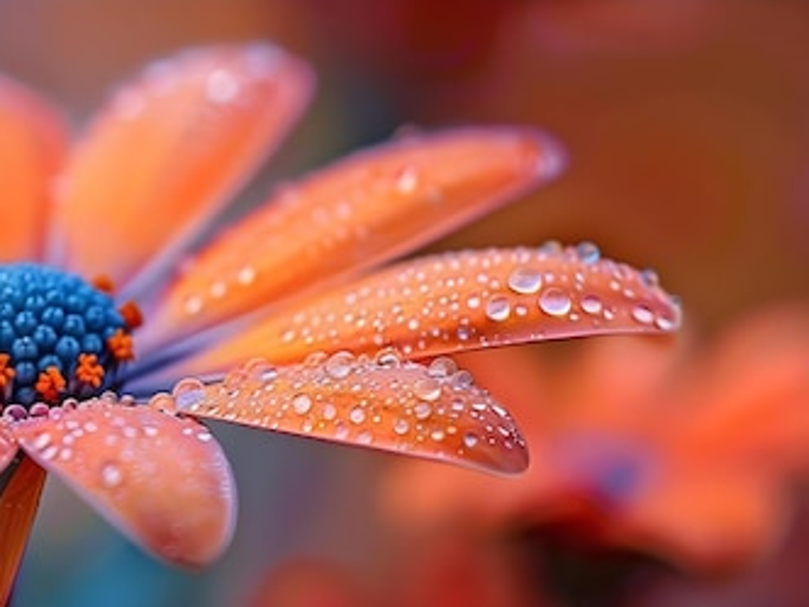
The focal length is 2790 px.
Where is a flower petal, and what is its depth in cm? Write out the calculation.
Location: (456, 308)
Endpoints: (188, 342), (656, 283)
Span in the image = sqrt((656 - 188)**2 + (342 - 283)**2) = 472 px
True span ~ 2.2 cm
Depth = focal length * true span / span in the image = 2790 * 2.2 / 472 = 13.0 cm
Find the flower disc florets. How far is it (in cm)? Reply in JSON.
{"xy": [18, 337], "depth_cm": 14.0}
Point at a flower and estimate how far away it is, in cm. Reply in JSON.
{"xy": [52, 288], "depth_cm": 14.4}
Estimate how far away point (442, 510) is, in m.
0.163
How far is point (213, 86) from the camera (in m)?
0.163
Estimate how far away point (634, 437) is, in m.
0.166
